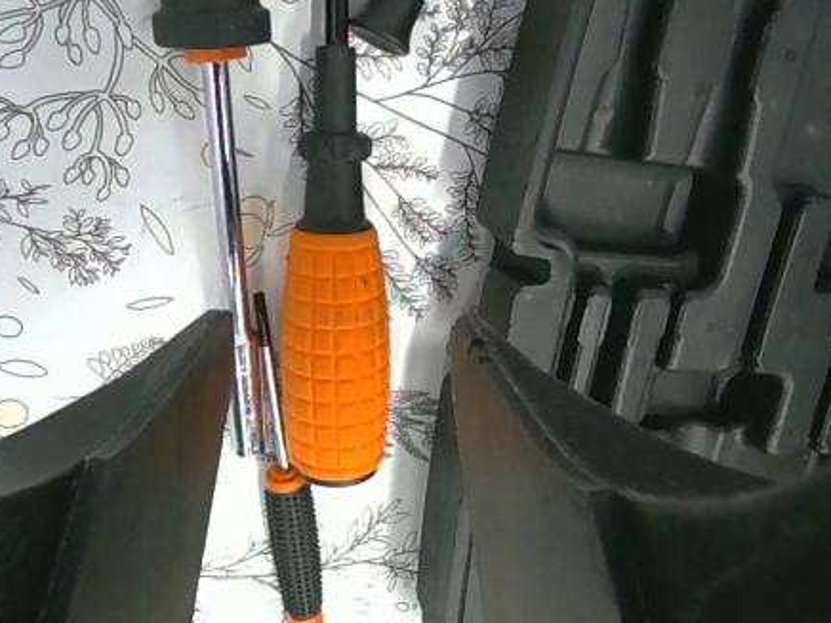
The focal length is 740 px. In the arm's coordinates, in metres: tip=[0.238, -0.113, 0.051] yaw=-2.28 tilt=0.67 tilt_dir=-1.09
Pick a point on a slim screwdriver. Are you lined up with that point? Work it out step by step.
Slim screwdriver: pixel (338, 321)
Where the gripper would land if lowered straight down: (314, 295)
Gap right in the image ≈ 0.005 m
Gap up in the image ≈ -0.006 m
Image right, in the arm's axes = (cos(yaw), sin(yaw)) = (cos(-2.28), sin(-2.28)) = (-0.651, -0.759)
Image up, in the arm's axes = (-sin(yaw), cos(yaw)) = (0.759, -0.651)
Move = gap right × image right + gap up × image up = 0.005 × (-0.651, -0.759) + (-0.006) × (0.759, -0.651) = (-0.008, 0.000) m
Goal = tip + move = (0.238, -0.113) + (-0.008, 0.000) = (0.230, -0.113) m
Distance to move = √((-0.008)² + 0.000²) = 0.008 m
Lined up (within 0.02 m)? 0.008 < 0.02, so yes
